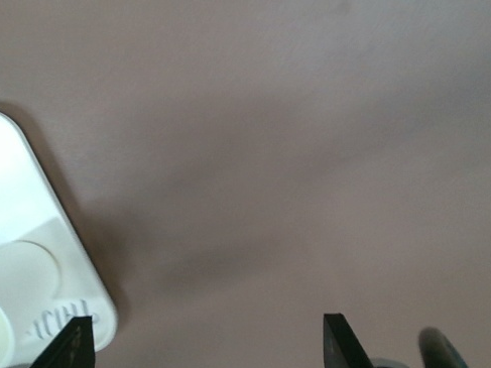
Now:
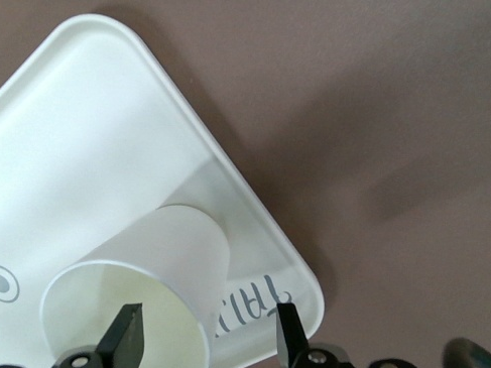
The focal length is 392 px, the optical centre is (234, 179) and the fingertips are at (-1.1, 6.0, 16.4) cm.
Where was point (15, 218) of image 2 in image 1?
out of view
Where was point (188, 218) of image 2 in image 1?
[31, 255]
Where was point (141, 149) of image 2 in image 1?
[9, 200]
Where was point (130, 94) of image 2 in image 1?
[8, 163]
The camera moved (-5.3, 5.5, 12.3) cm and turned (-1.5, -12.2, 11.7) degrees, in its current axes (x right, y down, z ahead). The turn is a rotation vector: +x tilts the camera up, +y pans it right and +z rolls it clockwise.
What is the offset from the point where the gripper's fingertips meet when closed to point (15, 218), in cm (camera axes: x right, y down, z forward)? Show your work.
Match in image 1: out of view, so can't triangulate
Depth by eye ≈ 25.9 cm
Right of the camera = (x - centre x) * depth / focal length = (15 - 234) * 25.9 / 392 = -14.5 cm
Down from the camera = (y - centre y) * depth / focal length = (218 - 179) * 25.9 / 392 = 2.6 cm
From the fingertips = (right, down, depth) - fingertips = (-14.5, 2.6, 25.9) - (-1.1, 6.0, 16.4) = (-13.4, -3.4, 9.5) cm
Between the fingers? no
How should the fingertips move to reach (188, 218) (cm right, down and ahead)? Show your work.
Match in image 1: (31, 255)
Lens distortion: small
Without the rotation = (31, 255) rotated by (1.5, 12.2, -11.7) degrees = (144, 267)
Disparity in y = 267 - 218 = 49 px
Pixels from centre = 267 - 179 = 88 px
Depth = (focal length * move down - pixels from centre * move ahead) / disparity = (392 * 5.5 - 88 * 12.3) / 49 = (2156 - 1082.4) / 49 = 1073.6 / 49 = 21.9 cm
Right of the camera = (x - centre x) * depth / focal length = (188 - 234) * 21.9 / 392 = -2.6 cm
Down from the camera = (y - centre y) * depth / focal length = (218 - 179) * 21.9 / 392 = 2.2 cm
From the fingertips = (right, down, depth) - fingertips = (-2.6, 2.2, 21.9) - (-1.1, 6.0, 16.4) = (-1.5, -3.8, 5.5) cm
Between the fingers? no
